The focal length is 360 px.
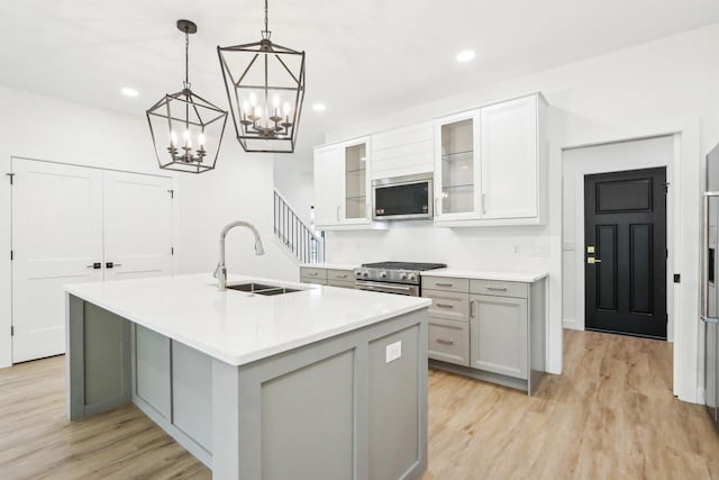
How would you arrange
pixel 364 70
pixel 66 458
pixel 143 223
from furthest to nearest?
pixel 143 223 > pixel 364 70 > pixel 66 458

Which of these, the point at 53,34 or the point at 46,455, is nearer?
the point at 46,455

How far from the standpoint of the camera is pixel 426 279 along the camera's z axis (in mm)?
3412

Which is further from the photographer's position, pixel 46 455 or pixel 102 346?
pixel 102 346

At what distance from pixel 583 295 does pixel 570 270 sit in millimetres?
362

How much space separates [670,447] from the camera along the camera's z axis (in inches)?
84.9

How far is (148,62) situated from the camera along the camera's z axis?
315 centimetres

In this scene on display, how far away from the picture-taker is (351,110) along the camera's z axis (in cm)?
443

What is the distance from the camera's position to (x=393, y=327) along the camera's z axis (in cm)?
169

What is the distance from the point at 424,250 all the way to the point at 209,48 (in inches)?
111

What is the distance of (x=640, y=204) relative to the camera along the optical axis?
4.40 metres

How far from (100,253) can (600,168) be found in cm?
616

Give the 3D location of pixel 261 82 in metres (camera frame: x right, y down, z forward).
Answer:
(-0.97, -1.55, 3.58)

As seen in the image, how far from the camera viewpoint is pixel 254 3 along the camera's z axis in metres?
2.32

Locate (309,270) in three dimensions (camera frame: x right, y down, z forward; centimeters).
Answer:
(-63, 38, 456)

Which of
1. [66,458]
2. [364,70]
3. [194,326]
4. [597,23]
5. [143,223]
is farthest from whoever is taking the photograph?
[143,223]

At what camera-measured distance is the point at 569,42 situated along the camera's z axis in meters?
2.83

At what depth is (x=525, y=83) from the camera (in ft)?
11.3

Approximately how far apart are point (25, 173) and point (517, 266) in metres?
5.02

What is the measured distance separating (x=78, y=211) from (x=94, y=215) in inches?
6.1

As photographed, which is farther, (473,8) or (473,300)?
(473,300)

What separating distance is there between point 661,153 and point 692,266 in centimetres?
223

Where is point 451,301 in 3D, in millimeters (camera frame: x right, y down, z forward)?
(823, 556, 3270)
